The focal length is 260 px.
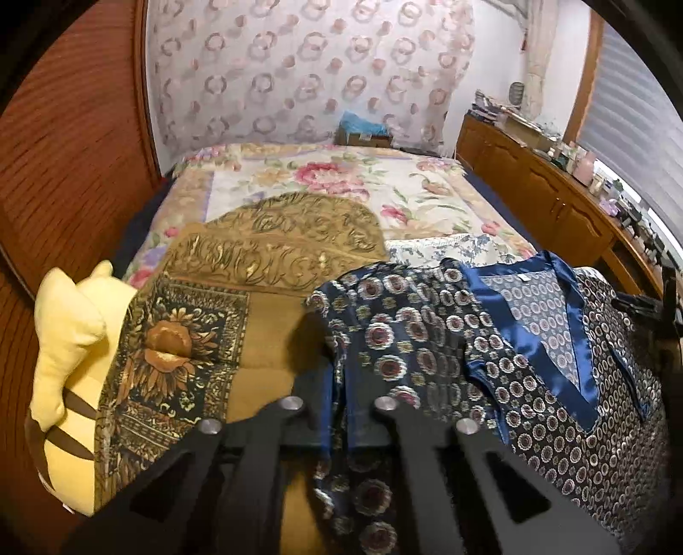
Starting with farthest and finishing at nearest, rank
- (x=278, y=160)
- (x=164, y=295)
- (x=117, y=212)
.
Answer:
(x=278, y=160)
(x=117, y=212)
(x=164, y=295)

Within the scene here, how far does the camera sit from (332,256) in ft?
0.553

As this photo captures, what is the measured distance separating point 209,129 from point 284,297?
1851mm

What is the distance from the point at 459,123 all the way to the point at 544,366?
2.211 m

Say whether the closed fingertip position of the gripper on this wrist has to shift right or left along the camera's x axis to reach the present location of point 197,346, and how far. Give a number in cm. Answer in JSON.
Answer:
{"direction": "left", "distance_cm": 7.3}

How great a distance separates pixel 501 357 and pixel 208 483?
0.730 feet

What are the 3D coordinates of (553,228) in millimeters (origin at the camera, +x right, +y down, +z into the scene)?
(1233, -324, 1120)

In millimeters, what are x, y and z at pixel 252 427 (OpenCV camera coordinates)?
(-25, 41, 65)

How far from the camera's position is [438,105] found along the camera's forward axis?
1.529m

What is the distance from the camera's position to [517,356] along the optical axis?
0.621ft

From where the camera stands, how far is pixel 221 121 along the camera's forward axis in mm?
1386

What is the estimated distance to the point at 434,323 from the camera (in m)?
0.160

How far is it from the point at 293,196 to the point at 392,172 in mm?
960

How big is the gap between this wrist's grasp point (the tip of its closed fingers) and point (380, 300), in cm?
3.9

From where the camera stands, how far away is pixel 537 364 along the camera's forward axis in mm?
186

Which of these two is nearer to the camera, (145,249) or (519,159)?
(145,249)

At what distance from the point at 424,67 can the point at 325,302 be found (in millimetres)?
2018

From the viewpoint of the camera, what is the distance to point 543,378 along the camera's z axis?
6.96 inches

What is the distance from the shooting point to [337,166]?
3.295 ft

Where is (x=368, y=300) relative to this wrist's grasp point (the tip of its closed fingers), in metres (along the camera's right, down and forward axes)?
(0.016, -0.026, 0.015)

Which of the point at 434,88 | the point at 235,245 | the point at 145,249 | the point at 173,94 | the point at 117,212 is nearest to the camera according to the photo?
the point at 235,245

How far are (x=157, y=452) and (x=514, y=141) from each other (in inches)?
78.60

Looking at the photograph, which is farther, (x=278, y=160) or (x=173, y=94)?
(x=173, y=94)

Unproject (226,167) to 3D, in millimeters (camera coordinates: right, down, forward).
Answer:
(-433, -450, 878)

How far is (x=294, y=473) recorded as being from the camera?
8.4cm

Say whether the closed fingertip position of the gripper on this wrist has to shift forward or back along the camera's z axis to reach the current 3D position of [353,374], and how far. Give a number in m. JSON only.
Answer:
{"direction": "back", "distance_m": 0.038}

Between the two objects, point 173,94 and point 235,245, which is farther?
point 173,94
